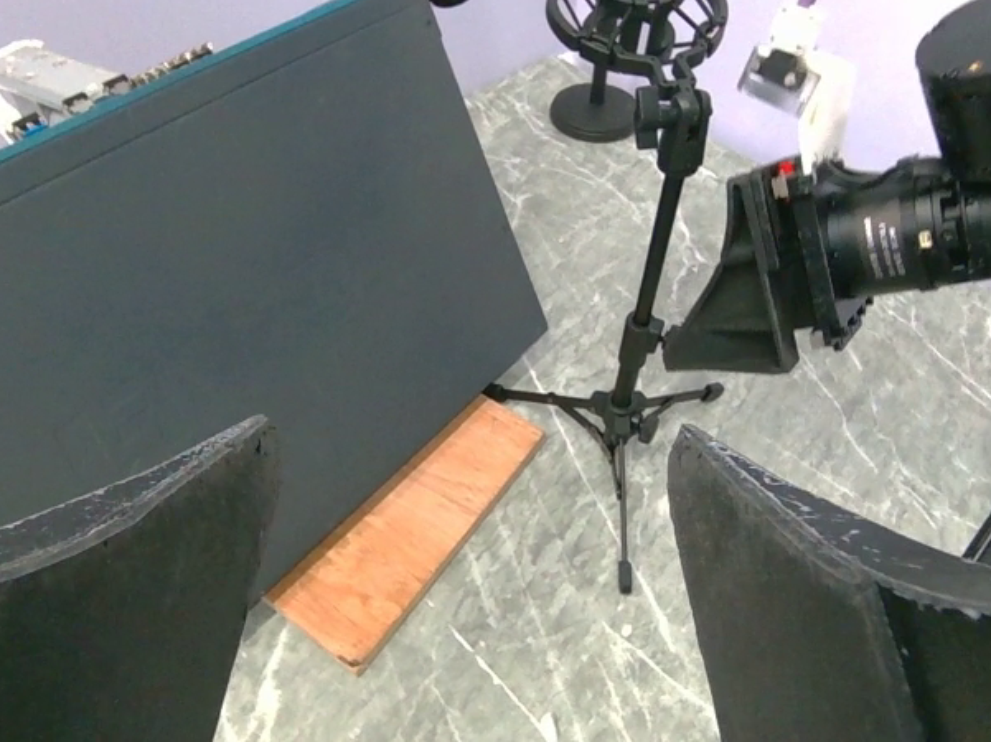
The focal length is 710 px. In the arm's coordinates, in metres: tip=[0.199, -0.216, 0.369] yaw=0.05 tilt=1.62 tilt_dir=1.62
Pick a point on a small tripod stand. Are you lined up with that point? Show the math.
Small tripod stand: at (671, 108)
Where the gripper would land if it went straight down: below the picture
Error right in the picture ≈ 0.083 m
Error up in the picture ≈ 0.214 m
Picture right, in the arm's axes = (cos(yaw), sin(yaw)) = (cos(0.05), sin(0.05)) = (0.999, 0.050)
Picture up, in the arm's axes = (-sin(yaw), cos(yaw)) = (-0.050, 0.999)
Move = error right × picture right + error up × picture up = 0.083 × (0.999, 0.050) + 0.214 × (-0.050, 0.999) = (0.072, 0.218) m
New position = tip + move = (0.199, -0.216) + (0.072, 0.218) = (0.271, 0.002) m
Length of the move = √(0.072² + 0.218²) = 0.230 m
Lined up (within 0.02 m)? 0.230 ≥ 0.02, so no
